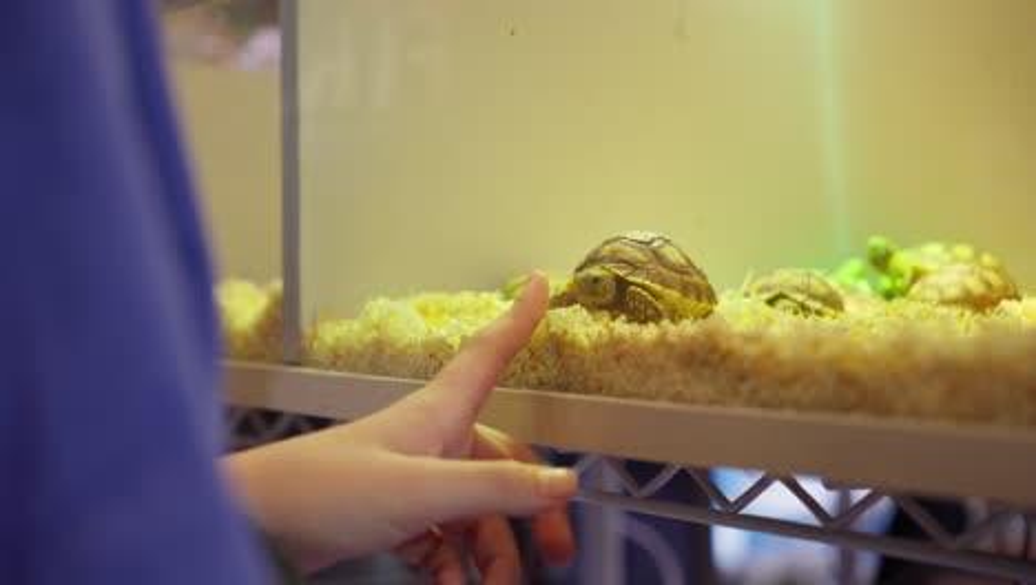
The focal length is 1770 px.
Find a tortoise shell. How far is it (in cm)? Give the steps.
Position in the image: (640, 280)
Edge pixels: (574, 273), (713, 291)
Size in pixels = √((713 - 574)² + (291 - 273)²) = 140 px
Real size ≈ 6.3 cm
Depth = focal length × real size / size in pixels = 1770 × 6.3 / 140 = 79.7 cm
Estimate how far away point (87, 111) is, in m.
0.439
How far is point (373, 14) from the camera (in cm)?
98.4
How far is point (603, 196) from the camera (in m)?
1.023
